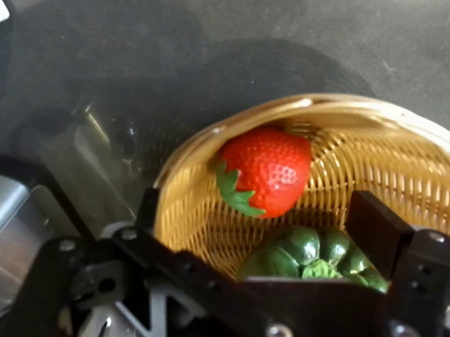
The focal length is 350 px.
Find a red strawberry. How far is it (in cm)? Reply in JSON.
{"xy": [272, 171], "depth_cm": 16.2}
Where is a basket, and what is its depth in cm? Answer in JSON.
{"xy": [383, 162], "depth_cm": 17.3}
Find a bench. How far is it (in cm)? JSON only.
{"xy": [154, 42], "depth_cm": 17.7}
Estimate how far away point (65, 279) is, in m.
0.09
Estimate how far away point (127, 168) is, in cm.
22.4
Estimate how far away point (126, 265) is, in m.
0.11
